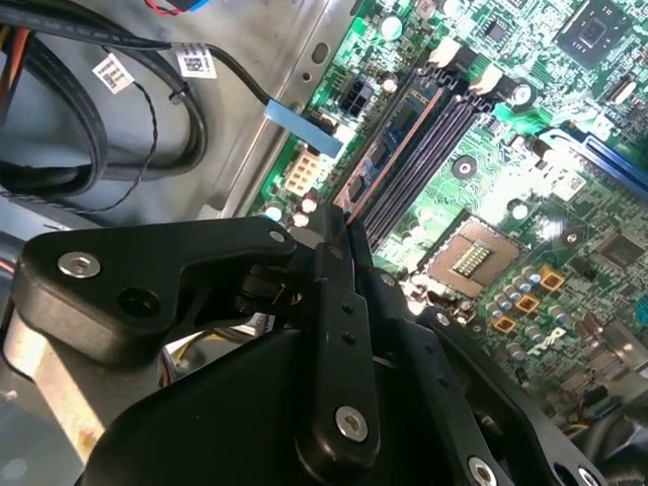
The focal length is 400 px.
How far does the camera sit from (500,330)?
24.5cm

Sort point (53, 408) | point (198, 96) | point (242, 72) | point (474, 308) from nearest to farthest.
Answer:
1. point (53, 408)
2. point (242, 72)
3. point (198, 96)
4. point (474, 308)

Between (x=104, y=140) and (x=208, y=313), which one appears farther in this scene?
(x=104, y=140)

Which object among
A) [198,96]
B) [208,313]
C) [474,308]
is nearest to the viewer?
[208,313]

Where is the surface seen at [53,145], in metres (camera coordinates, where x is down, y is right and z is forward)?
(-0.049, -0.137, 0.201)

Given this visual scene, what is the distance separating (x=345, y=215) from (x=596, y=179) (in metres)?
0.134

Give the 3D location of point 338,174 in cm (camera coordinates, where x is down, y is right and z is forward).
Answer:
(-3.2, 0.7, 19.0)

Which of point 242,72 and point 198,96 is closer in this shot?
point 242,72

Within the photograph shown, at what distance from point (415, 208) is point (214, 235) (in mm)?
132

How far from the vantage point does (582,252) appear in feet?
0.716

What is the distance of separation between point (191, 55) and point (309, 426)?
14.4cm

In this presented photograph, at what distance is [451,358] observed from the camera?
105mm

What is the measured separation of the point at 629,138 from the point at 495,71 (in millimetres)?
84

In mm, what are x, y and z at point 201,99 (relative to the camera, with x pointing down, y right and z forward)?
(-69, -59, 193)

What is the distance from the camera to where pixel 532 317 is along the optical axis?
0.793 feet

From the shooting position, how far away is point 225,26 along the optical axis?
0.584 feet

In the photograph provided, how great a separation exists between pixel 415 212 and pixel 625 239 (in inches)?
4.51

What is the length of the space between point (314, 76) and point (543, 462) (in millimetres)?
165

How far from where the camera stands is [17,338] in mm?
68

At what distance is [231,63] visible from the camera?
16.5cm

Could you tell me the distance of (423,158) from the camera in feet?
0.612

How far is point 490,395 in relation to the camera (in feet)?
0.311

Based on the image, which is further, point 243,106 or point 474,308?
point 474,308
